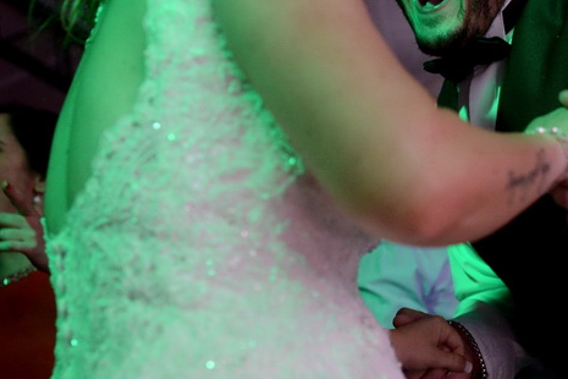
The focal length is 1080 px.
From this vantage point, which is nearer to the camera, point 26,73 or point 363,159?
point 363,159

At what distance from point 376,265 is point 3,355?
50.6 inches

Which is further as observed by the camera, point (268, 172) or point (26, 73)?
point (26, 73)

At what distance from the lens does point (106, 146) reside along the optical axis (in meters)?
1.14

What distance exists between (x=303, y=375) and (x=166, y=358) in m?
0.13

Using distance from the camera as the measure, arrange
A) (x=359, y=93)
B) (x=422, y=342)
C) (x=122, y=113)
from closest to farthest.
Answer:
(x=359, y=93), (x=122, y=113), (x=422, y=342)

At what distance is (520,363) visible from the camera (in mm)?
2035

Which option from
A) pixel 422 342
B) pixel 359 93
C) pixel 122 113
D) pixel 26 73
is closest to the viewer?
pixel 359 93

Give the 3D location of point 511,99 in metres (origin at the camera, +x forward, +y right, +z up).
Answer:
(1.91, 0.41, 0.16)

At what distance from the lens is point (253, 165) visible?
111cm

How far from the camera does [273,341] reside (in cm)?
107

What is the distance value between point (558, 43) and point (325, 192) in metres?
0.93

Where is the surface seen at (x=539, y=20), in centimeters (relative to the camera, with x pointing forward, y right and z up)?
(198, 48, 32)

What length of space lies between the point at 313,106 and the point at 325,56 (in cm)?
5

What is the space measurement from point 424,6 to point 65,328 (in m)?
1.32

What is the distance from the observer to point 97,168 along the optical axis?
1153 mm

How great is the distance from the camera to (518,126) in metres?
1.89

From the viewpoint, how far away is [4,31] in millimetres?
8849

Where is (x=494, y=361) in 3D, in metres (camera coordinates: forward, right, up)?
(1.94, 0.38, -0.31)

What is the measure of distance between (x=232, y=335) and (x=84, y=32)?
0.72 metres

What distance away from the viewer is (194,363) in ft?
3.42

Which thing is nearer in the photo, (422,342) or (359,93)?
(359,93)

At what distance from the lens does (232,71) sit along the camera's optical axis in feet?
3.65
